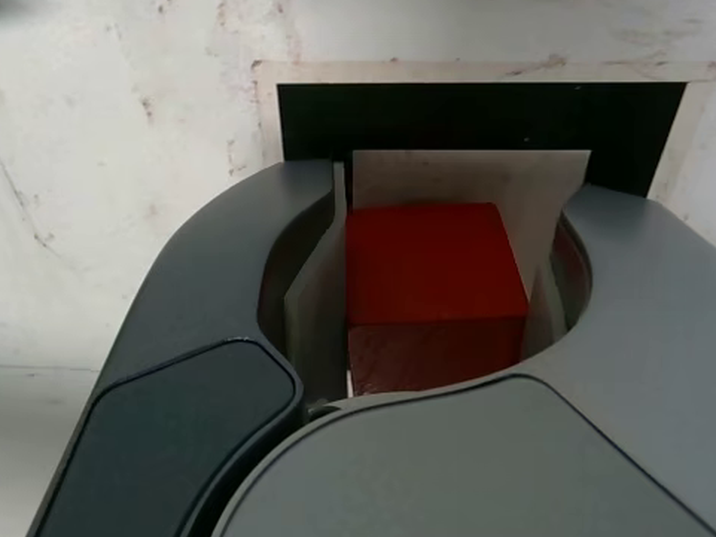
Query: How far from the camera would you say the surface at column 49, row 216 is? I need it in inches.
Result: 6.5 in.
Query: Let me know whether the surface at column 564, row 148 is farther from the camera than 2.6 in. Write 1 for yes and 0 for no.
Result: 1
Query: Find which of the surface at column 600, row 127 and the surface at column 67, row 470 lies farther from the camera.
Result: The surface at column 600, row 127.
